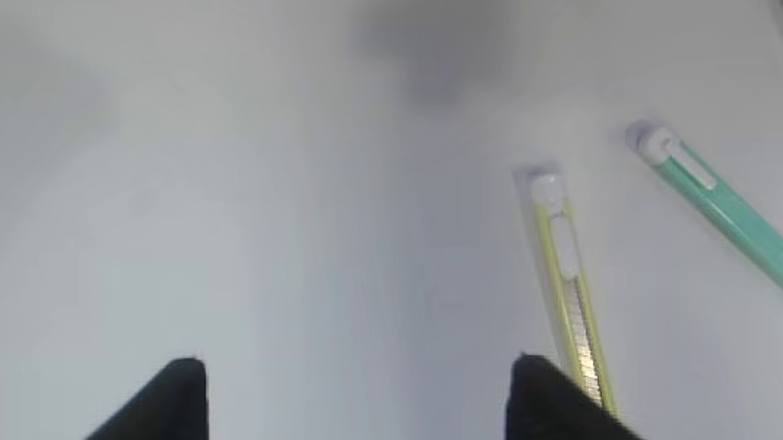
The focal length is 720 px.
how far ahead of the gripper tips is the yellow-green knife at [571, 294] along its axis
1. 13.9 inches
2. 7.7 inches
2.
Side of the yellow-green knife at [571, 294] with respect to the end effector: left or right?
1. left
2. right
2.
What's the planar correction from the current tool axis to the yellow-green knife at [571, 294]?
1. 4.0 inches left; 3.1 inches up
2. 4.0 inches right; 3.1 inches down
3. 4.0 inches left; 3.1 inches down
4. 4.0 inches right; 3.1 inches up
2.
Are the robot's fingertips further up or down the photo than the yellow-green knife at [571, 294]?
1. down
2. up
1.
